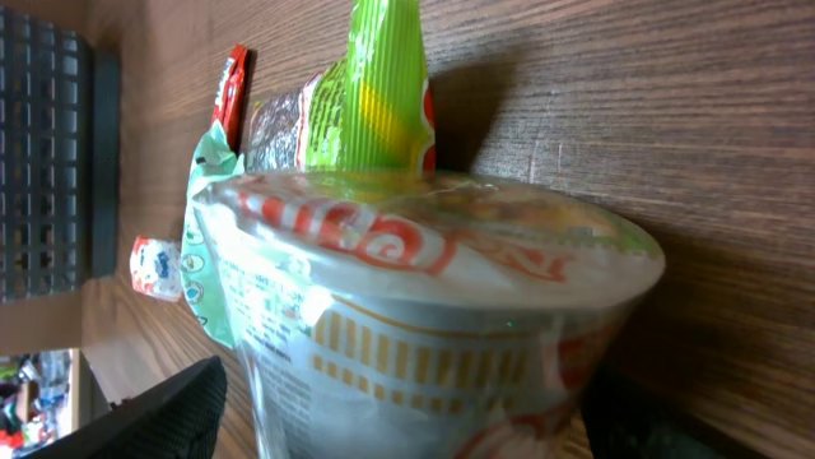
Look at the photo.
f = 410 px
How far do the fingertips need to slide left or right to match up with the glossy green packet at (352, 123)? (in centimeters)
1.6 cm left
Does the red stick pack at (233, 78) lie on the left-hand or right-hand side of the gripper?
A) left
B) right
A
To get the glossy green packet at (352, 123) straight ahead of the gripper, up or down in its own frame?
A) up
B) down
A
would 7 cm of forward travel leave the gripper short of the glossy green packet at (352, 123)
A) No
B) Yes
A
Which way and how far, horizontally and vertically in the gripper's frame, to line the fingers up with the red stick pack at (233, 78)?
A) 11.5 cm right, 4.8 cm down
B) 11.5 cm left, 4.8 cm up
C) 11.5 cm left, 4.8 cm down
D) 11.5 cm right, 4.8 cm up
B
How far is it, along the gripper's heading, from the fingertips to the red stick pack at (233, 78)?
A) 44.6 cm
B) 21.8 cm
B
